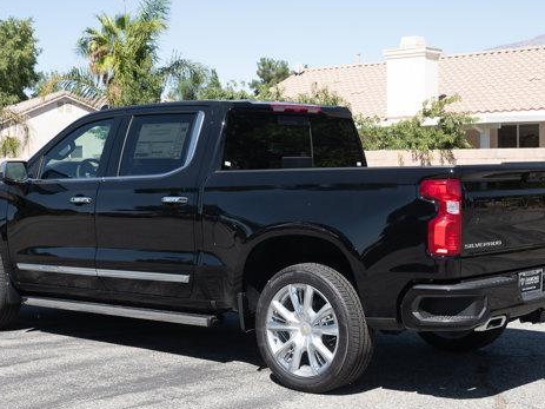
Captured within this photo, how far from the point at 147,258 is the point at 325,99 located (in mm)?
17799

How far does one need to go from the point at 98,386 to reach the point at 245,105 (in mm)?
2410

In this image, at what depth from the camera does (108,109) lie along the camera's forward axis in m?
8.58

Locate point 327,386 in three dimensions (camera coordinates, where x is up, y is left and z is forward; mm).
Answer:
(-1202, -367, 6735)

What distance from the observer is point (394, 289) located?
649cm

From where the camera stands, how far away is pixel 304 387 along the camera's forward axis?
6.84 metres

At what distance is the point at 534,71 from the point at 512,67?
114 cm

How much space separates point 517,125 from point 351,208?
24684 millimetres

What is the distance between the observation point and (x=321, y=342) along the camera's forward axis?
6856 millimetres

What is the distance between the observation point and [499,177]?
6.64 meters

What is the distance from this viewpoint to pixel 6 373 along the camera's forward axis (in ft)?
24.8

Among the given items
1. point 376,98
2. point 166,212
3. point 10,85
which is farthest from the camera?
point 10,85

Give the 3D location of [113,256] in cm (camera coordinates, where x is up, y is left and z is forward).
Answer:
(-41, 127, 809)

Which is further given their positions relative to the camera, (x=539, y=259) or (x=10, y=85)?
(x=10, y=85)

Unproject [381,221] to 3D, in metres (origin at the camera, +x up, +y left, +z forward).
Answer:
(-0.11, -0.70, 6.51)

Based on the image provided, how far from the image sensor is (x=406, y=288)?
646 cm

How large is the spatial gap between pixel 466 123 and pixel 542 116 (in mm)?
7721

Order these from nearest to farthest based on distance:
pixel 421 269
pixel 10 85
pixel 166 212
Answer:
pixel 421 269 < pixel 166 212 < pixel 10 85

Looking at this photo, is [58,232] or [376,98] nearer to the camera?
[58,232]

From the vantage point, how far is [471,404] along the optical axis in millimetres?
6576

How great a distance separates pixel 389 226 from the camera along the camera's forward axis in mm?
6469

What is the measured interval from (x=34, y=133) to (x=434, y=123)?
29.1 meters

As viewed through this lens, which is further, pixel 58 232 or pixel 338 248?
pixel 58 232
